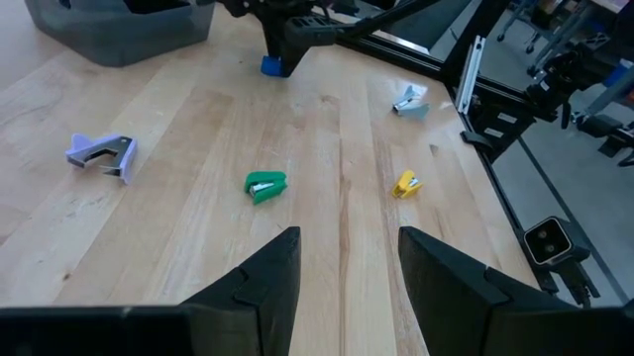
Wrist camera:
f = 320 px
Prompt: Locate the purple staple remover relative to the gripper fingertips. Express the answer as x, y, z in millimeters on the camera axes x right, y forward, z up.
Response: [-185, 163, 51]

